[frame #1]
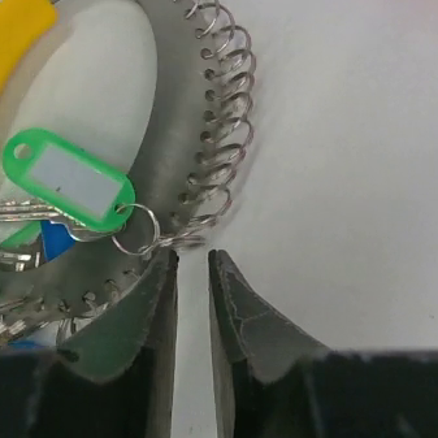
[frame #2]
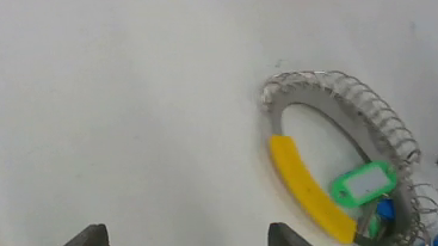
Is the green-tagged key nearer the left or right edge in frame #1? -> Left
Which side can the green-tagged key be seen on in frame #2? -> Right
